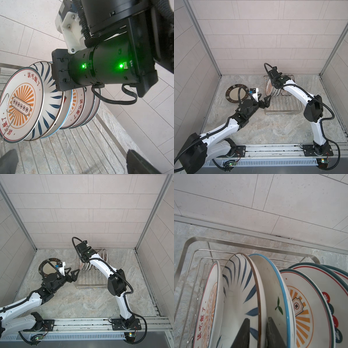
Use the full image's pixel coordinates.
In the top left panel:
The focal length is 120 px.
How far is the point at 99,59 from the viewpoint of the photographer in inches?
5.78

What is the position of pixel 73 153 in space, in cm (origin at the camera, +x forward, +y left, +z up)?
(37.3, 4.6, -20.6)

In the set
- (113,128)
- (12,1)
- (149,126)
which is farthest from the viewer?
(149,126)

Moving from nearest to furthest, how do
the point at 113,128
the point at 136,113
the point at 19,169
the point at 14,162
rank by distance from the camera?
the point at 14,162 < the point at 19,169 < the point at 113,128 < the point at 136,113

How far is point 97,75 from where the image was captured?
0.157 m

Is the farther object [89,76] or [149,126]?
[149,126]

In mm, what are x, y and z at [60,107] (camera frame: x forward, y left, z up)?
(250, 61, -44)

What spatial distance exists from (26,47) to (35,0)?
17.5cm

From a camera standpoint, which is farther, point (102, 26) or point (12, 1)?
point (12, 1)

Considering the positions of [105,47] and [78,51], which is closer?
[105,47]

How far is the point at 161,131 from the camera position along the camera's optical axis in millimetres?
652

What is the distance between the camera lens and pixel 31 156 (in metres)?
0.291

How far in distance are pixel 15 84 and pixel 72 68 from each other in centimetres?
21.7

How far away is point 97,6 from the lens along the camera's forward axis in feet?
0.378

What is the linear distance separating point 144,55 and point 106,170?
0.416 meters

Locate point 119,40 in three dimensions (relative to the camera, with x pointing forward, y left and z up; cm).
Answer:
(12.9, -3.4, 4.6)

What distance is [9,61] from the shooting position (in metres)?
0.475

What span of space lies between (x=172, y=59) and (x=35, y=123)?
23.7cm

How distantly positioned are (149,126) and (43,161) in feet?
1.979

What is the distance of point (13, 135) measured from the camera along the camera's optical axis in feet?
0.827

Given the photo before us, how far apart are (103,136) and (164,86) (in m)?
0.411

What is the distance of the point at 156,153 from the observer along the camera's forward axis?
2.167 ft

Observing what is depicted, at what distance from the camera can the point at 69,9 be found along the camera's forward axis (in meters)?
0.194
